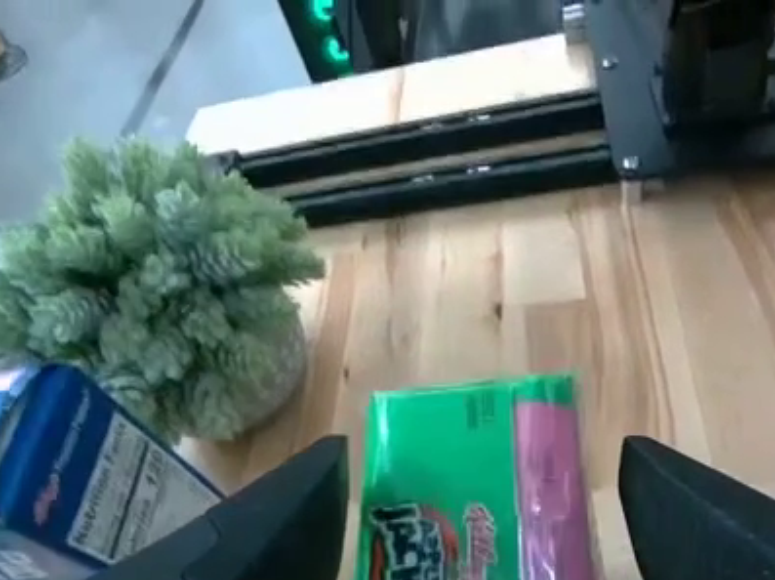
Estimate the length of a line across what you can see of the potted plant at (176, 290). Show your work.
Actual size: about 13.1 cm
Edge pixels: (28, 220), (303, 351)
Size in the image = sqrt((303 - 28)^2 + (351 - 220)^2) = 305 px
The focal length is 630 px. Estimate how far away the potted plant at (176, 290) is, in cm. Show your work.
Depth = focal length * actual size / size in the image = 630 * 13.1 / 305 = 27.1 cm
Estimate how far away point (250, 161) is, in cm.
45.9
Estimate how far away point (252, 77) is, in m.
2.366
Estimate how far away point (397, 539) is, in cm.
10.4
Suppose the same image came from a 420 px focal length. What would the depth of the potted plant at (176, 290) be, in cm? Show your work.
Depth = focal length * actual size / size in the image = 420 * 13.1 / 305 = 18.0 cm
